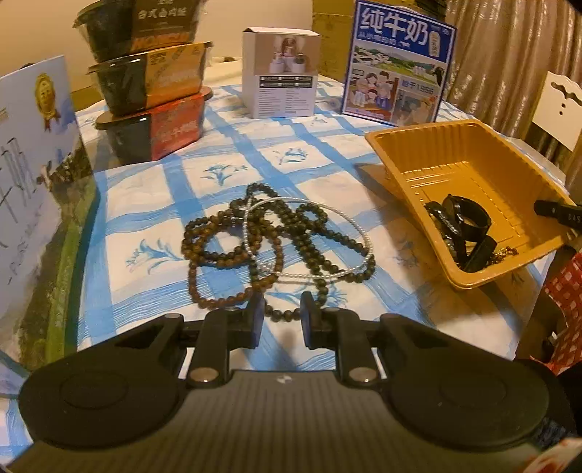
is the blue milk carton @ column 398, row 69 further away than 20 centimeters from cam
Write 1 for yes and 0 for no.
1
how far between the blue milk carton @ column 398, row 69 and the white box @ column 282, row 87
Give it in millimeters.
258 millimeters
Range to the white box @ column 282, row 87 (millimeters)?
479 millimeters
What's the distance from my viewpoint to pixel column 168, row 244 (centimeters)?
25.1 centimeters
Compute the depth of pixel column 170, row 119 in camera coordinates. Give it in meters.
0.353 meters
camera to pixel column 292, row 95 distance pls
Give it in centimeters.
49.8 centimeters
